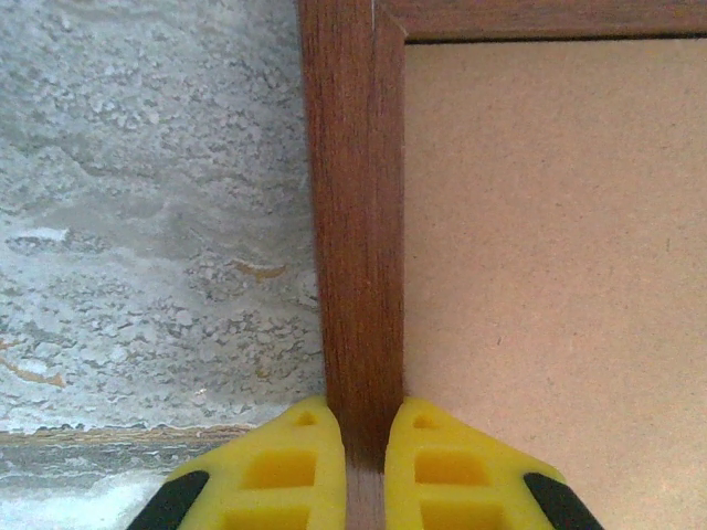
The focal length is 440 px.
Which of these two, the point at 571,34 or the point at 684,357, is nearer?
the point at 571,34

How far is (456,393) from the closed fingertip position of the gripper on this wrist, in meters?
0.023

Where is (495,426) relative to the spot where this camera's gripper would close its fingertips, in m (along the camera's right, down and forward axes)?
(0.032, 0.004, 0.011)

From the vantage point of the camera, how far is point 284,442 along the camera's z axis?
0.072 metres

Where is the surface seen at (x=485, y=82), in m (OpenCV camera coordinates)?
(0.022, -0.032, 0.076)

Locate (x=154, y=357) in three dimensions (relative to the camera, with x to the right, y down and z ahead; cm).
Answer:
(-4.3, 1.9, 9.1)

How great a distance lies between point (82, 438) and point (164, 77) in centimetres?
7.9

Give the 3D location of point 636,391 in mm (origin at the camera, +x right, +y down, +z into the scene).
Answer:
(68, 31, 105)

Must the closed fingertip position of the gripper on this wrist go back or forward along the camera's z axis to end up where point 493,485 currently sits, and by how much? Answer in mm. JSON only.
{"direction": "back", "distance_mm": 33}

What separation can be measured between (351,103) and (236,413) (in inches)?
2.83

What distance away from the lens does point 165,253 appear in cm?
8.4

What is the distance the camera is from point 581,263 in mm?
91

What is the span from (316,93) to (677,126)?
70 millimetres

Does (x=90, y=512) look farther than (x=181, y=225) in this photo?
Yes

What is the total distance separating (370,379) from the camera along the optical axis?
0.083m

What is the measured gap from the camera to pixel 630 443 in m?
0.110

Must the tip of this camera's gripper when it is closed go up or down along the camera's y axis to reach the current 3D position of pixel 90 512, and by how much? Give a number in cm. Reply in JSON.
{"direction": "down", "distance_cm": 2.4}

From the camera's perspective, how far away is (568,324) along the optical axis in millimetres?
96

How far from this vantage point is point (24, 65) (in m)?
0.070

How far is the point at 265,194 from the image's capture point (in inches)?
3.25

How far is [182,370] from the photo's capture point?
93 mm

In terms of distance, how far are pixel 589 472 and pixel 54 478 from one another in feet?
0.431

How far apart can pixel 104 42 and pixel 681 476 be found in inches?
6.62

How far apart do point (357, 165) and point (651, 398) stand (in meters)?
0.094
